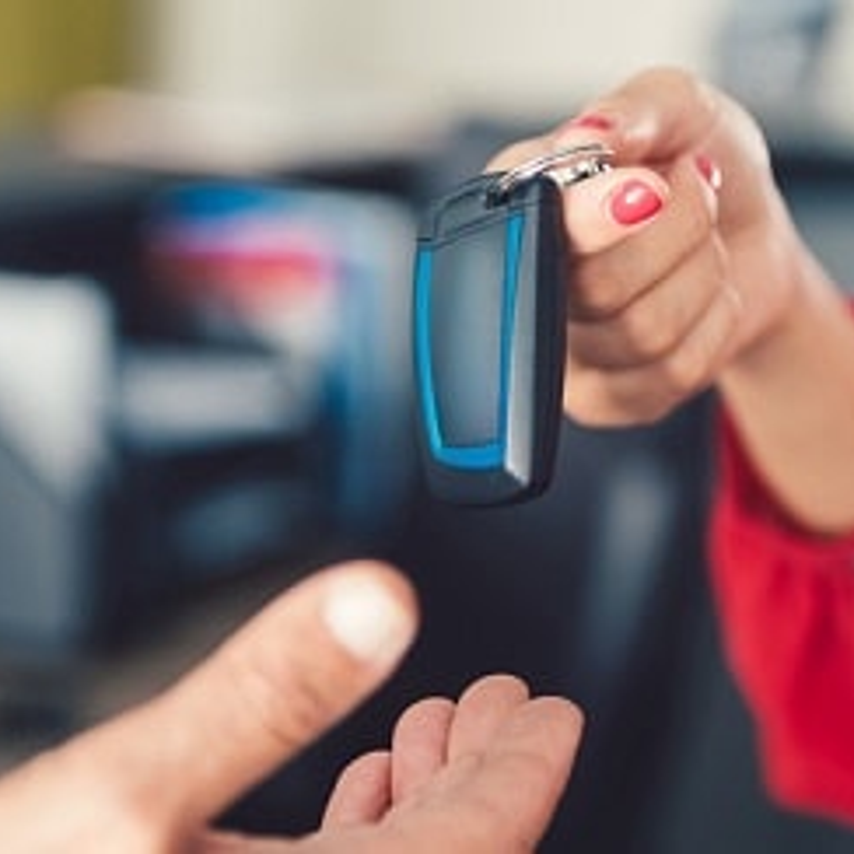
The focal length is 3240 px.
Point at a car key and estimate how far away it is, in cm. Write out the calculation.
Position in the image: (495, 327)
Endpoints: (474, 502), (519, 166)
Apparent size = √((519 - 474)² + (502 - 166)²) = 339 px
Real size ≈ 7.9 cm
Distance = focal length · real size / apparent size = 3240 · 7.9 / 339 = 75.5 cm
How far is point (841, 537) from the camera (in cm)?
104.5
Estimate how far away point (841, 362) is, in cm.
99.0
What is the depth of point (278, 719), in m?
0.636
